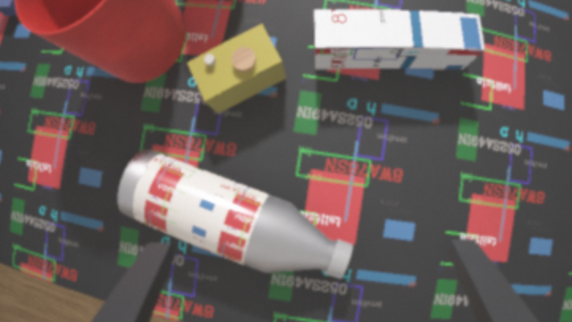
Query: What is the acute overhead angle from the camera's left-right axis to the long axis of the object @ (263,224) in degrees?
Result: 20°
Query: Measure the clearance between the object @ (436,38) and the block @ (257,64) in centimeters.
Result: 2.8 cm
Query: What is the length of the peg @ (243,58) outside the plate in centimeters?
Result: 0.7 cm
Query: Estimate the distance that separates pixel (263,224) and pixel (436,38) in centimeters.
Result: 20.2 cm
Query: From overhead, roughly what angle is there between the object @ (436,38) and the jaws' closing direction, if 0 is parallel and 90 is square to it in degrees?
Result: 1°
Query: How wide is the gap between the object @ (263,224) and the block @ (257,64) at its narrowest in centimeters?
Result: 5.2 cm
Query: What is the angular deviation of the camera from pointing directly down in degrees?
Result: 7°
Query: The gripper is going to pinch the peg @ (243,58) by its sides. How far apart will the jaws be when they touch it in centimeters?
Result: 1.9 cm
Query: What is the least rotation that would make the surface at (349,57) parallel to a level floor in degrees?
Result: 90°
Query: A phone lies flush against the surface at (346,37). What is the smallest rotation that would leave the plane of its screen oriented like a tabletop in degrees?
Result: 1°
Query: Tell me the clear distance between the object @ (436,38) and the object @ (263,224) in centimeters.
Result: 12.1 cm
